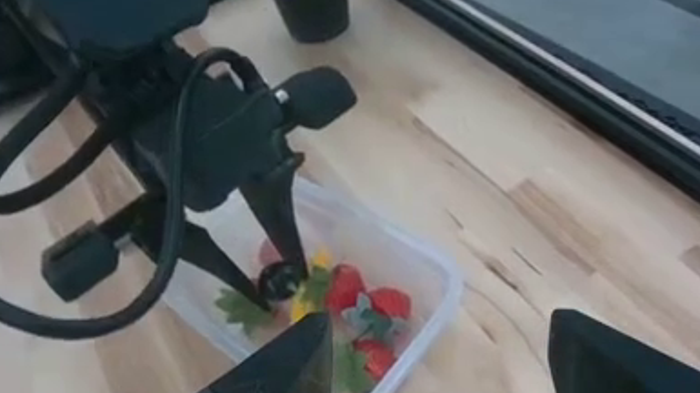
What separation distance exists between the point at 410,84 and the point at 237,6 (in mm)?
258

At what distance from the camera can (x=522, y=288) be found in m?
0.386

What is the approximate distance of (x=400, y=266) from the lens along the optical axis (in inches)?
15.48

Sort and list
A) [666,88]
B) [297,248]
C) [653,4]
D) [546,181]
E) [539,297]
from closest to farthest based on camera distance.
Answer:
[297,248], [539,297], [546,181], [666,88], [653,4]

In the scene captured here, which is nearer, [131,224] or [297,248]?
[131,224]

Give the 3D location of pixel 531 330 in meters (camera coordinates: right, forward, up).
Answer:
(0.116, 0.365, -0.085)

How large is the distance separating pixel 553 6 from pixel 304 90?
2074 mm

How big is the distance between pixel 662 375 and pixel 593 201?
377 millimetres

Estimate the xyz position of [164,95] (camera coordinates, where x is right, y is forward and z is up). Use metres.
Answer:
(-0.087, 0.288, 0.047)

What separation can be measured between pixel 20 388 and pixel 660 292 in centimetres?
43.2

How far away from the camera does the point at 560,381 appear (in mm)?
95

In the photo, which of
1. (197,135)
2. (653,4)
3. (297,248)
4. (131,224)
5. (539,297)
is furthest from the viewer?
(653,4)

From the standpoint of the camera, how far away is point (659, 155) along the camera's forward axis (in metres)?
0.423

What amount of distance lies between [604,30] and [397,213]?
6.127 feet

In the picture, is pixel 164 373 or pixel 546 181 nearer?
pixel 164 373

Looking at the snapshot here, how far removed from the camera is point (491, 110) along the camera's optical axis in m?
0.505

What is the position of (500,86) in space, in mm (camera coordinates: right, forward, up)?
(134, 522, 97)

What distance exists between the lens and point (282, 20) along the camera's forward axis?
25.74 inches

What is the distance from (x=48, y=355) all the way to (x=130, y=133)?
0.220m

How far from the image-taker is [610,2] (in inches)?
82.84

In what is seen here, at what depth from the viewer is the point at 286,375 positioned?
0.254 ft

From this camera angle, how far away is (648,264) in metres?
0.380
